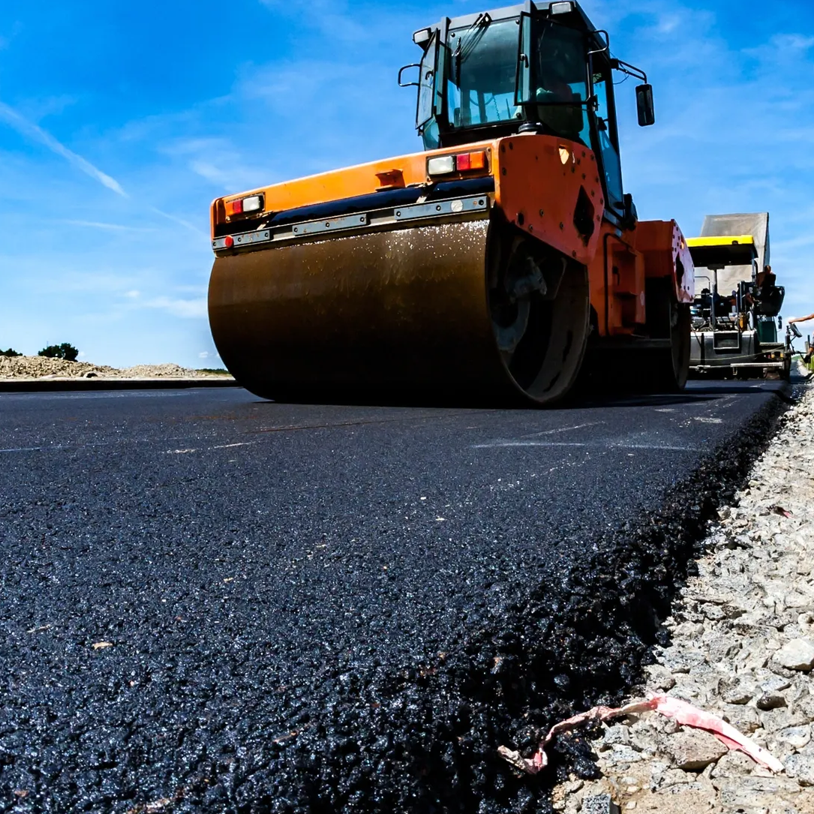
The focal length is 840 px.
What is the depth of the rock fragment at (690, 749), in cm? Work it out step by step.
Edges: (659, 749), (728, 749)
True span ≈ 11.1 cm
Span in pixels = 728 - 659 = 69 px
Depth = focal length * true span / span in pixels = 840 * 11.1 / 69 = 135.1 cm
